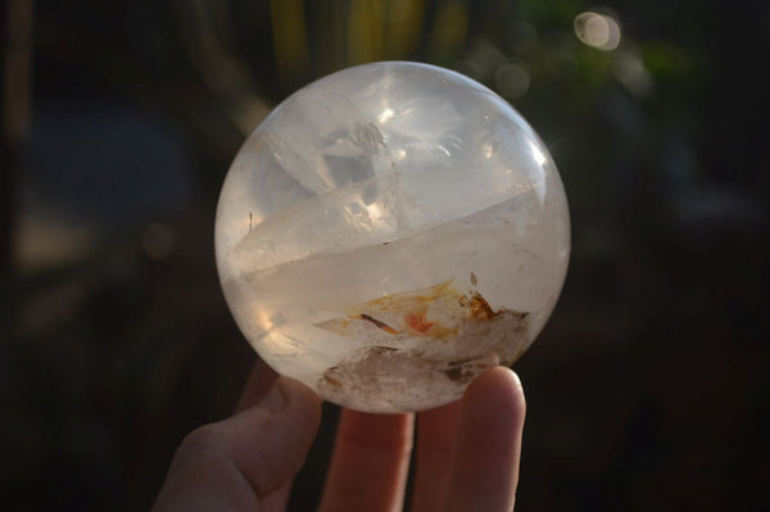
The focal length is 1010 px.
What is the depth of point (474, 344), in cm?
26.3
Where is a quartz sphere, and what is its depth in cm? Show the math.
Position in the image: (393, 236)
Endpoints: (231, 308), (552, 164)
Span in the image = √((552 - 231)² + (308 - 164)²) = 352 px
Physical span ≈ 9.0 cm
Depth = focal length × physical span / span in the image = 1010 × 9.0 / 352 = 25.8 cm
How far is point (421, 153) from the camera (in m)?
0.253
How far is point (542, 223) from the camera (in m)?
0.264
